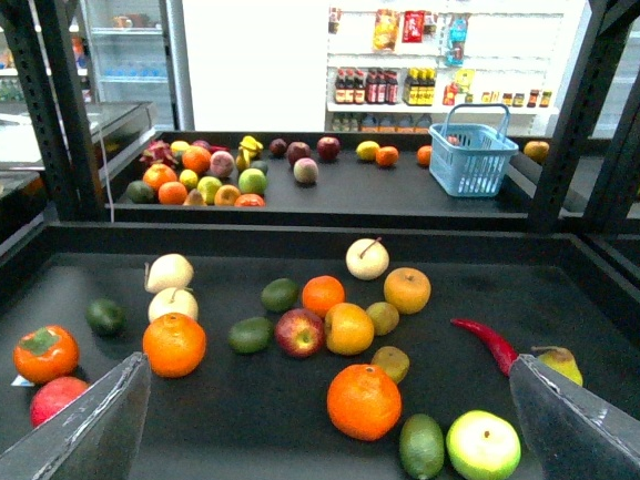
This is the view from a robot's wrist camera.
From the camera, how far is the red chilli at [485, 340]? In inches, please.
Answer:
29.4 inches.
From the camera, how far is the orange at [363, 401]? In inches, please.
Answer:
22.0 inches.
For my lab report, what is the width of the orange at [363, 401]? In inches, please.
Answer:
3.9 inches.
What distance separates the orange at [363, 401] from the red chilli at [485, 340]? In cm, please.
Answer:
30.6 centimeters.
